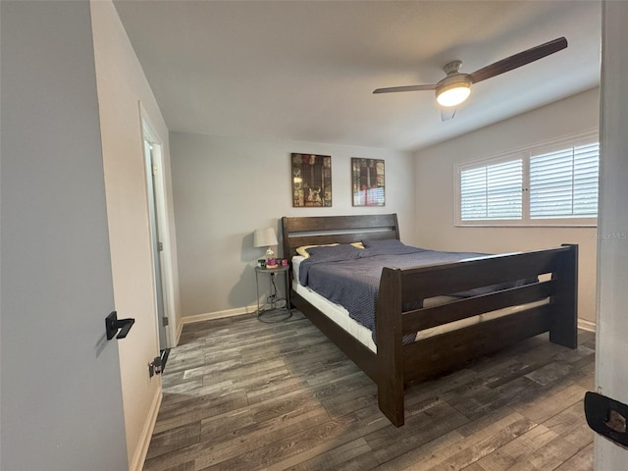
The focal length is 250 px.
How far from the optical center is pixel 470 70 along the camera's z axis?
2037 millimetres

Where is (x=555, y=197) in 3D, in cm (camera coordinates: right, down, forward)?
(268, -42, 275)

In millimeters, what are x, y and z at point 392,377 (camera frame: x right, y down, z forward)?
(473, 849, 1486)

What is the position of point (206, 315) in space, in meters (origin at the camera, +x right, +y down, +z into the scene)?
(-1.41, 1.05, 3.27)

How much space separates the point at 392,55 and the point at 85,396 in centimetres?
239

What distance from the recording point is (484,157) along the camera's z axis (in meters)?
3.41

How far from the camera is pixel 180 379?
6.70 ft

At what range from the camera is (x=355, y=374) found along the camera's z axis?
2.03 m

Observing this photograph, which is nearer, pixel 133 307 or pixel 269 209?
pixel 133 307

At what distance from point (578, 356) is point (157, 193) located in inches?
160

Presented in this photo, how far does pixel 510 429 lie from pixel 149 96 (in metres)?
3.52

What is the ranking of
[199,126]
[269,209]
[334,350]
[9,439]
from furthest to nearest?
[269,209] → [199,126] → [334,350] → [9,439]

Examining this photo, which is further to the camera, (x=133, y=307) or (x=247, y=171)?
(x=247, y=171)

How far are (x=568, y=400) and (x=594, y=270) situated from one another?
1601 mm

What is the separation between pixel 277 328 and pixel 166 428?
1.51 meters

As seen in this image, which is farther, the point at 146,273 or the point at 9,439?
the point at 146,273

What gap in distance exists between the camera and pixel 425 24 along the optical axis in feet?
5.01

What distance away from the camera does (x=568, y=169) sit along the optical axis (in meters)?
2.64

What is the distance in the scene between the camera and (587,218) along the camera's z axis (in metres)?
2.51

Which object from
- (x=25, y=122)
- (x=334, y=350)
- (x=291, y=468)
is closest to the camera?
(x=25, y=122)

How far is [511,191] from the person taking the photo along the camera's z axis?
3158 mm

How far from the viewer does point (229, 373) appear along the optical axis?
2102mm

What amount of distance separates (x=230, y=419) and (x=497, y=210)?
379cm
